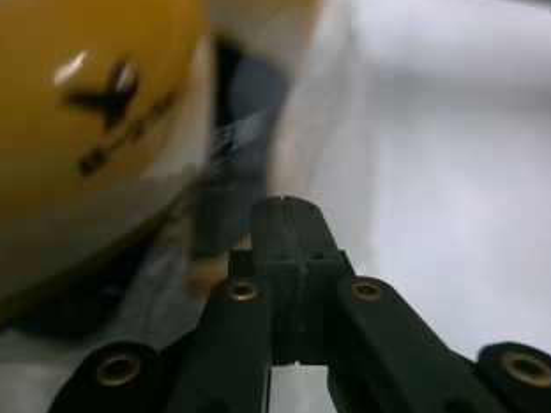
Estimate how far from the lens point (431, 55) is. Use cm. Answer in JSON.
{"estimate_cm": 29.5}
I want to know how far point (410, 94) is from point (359, 260). Use cm. Answer in JSON.
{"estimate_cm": 14.0}
At what distance from the camera does point (359, 260) appear? Use cm. Answer in JSON.
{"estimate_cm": 17.7}
Point (495, 285) is how far from the camera? Use cm. Answer in JSON.
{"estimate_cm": 18.0}
What's the straight distance from point (521, 113) over to point (431, 55)? Use cm. Answer in JSON.
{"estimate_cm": 7.6}
How far into the scene is point (407, 147), counting from the camera? Use cm. Answer in JSON.
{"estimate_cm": 22.9}
Straight-line distance, point (495, 285) to point (407, 147)? Use cm. Answer in JSON.
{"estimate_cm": 8.8}
